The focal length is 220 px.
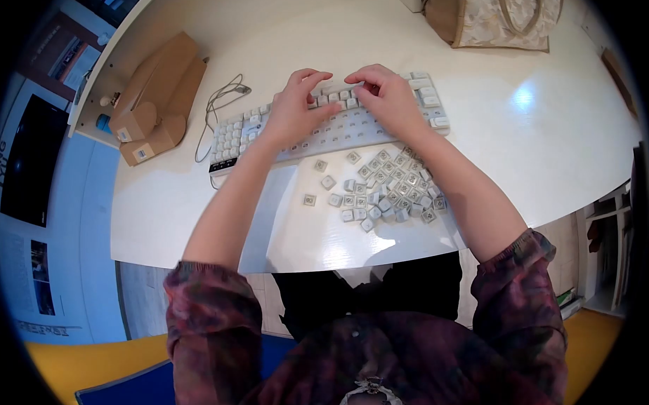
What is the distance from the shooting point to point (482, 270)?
214mm

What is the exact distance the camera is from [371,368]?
195 millimetres

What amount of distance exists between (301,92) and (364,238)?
0.733ft

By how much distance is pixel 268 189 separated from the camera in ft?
1.163

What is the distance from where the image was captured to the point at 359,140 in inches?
11.92

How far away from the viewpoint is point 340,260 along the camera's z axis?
0.296 m

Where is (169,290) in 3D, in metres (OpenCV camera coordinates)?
(-0.170, 0.100, 0.179)

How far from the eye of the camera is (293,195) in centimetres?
33.3

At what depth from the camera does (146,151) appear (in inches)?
18.50

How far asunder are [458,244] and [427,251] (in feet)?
0.154

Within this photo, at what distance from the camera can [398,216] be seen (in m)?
0.277

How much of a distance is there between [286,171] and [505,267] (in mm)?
340

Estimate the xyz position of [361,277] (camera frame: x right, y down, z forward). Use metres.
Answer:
(0.107, 0.214, 0.587)

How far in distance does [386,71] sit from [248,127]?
0.854ft

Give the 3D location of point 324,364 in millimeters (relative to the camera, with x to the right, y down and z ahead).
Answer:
(2, 196, 207)

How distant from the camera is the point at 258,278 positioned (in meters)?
1.136

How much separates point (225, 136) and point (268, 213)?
7.11 inches
